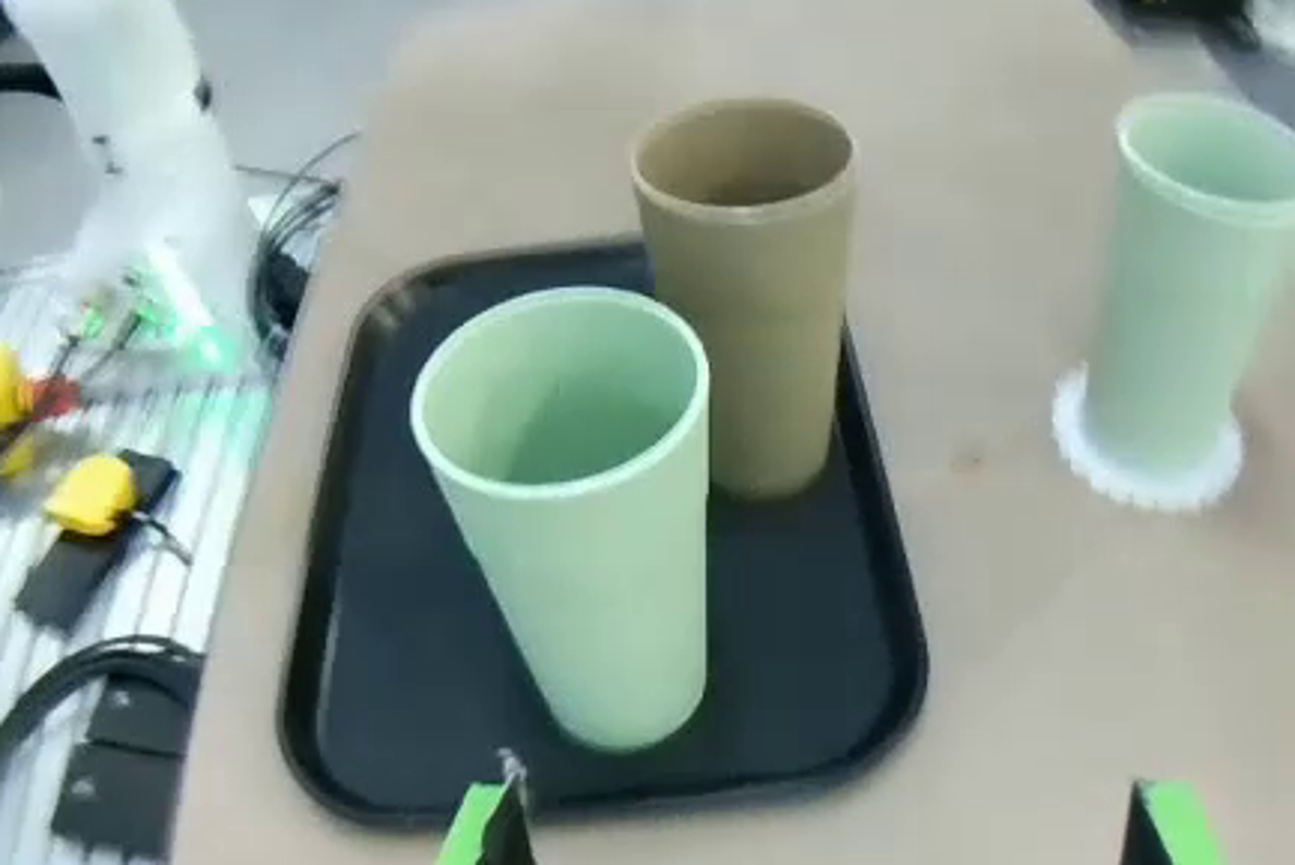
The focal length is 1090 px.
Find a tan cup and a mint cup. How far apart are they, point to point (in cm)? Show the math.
Tan cup: pixel (776, 288), depth ≈ 39.2 cm
Mint cup: pixel (563, 402), depth ≈ 35.9 cm
Offset across the image ≈ 8.4 cm
Depth offset = 39.2 - 35.9 = 3.3 cm
Distance = sqrt(offset across the image^2 + depth offset^2) = sqrt(8.4^2 + 3.3^2) = 9.0 cm
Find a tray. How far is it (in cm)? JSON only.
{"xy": [411, 692], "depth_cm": 42.4}
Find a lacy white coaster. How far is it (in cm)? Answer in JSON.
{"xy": [1188, 492], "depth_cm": 49.3}
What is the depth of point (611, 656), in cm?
35.3
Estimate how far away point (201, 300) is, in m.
0.76
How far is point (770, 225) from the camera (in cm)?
36.8
